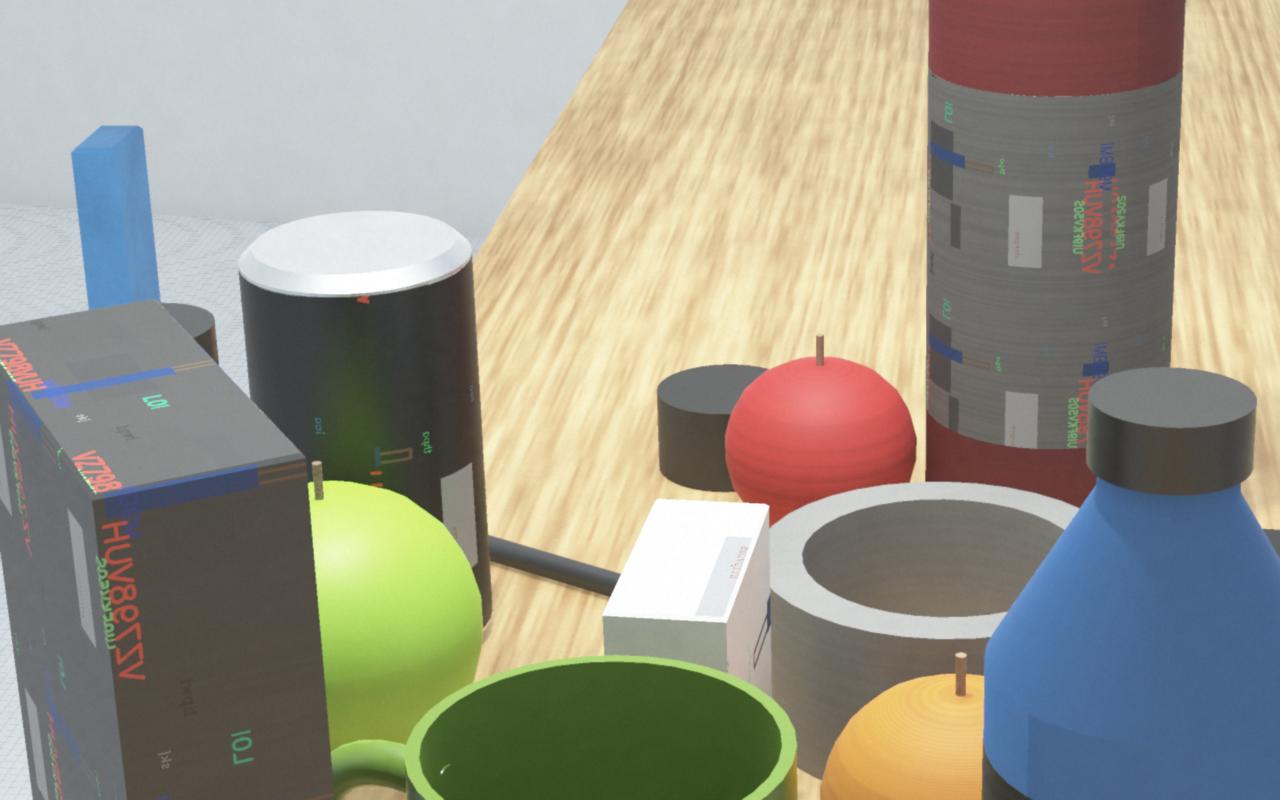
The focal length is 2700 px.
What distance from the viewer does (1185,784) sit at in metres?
0.480

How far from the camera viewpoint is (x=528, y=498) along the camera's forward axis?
896 mm

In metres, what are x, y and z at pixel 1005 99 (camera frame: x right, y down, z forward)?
(0.106, -0.087, 0.782)

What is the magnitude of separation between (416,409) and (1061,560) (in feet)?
0.958

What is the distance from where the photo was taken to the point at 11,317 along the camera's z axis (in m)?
3.199

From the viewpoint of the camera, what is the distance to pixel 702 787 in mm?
595

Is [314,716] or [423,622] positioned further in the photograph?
[423,622]

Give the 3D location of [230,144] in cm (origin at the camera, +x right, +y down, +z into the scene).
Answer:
(-53.0, -33.1, 349.1)

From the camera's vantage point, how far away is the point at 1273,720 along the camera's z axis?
480 millimetres

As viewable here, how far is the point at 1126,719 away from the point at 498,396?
526mm

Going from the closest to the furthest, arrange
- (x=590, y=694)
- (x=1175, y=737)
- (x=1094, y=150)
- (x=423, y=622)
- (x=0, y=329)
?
(x=1175, y=737), (x=0, y=329), (x=590, y=694), (x=423, y=622), (x=1094, y=150)

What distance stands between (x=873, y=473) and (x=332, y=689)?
8.45 inches

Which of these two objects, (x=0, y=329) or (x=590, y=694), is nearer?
(x=0, y=329)

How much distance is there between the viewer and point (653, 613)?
62.4 centimetres

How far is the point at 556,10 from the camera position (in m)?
3.279

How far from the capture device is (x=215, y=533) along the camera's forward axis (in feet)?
1.463

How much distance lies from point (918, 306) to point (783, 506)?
0.800 ft

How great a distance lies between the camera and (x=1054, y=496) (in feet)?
2.701

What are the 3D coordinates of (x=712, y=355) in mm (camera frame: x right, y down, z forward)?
(27, -17, 1016)

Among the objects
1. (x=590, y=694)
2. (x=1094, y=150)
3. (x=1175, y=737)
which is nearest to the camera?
(x=1175, y=737)

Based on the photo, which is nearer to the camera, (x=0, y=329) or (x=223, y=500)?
(x=223, y=500)

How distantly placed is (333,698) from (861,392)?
22.3 cm

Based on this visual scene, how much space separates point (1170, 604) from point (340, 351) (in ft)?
1.043
